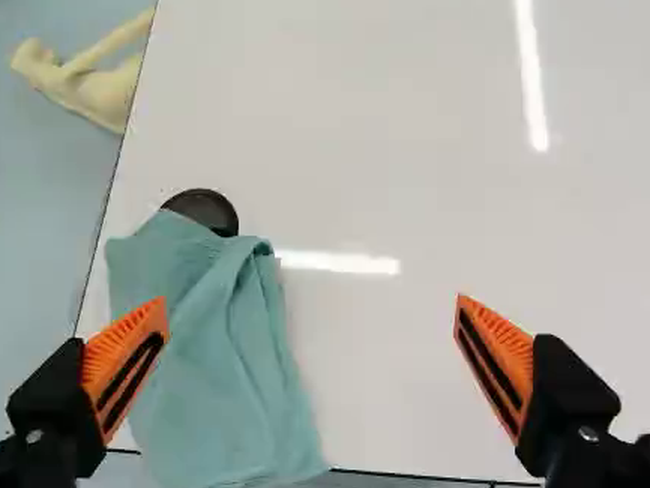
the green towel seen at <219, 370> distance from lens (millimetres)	260
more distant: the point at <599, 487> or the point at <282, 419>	point at <282, 419>
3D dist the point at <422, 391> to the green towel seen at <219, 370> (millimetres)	149
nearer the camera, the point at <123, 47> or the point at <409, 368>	point at <409, 368>
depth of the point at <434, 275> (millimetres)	301
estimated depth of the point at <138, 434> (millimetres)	255
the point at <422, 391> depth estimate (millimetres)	273
